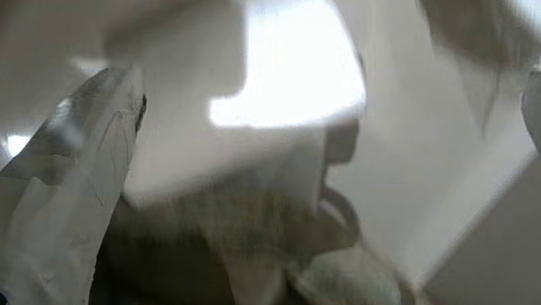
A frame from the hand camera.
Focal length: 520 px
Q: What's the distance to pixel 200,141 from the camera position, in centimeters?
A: about 20.0 centimeters
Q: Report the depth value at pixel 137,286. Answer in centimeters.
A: about 22.5 centimeters
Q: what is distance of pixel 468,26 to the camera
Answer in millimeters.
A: about 251 millimeters
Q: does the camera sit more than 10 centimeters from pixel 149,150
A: yes
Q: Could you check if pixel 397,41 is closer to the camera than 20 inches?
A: yes
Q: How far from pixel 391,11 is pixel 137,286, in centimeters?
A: about 16.8 centimeters
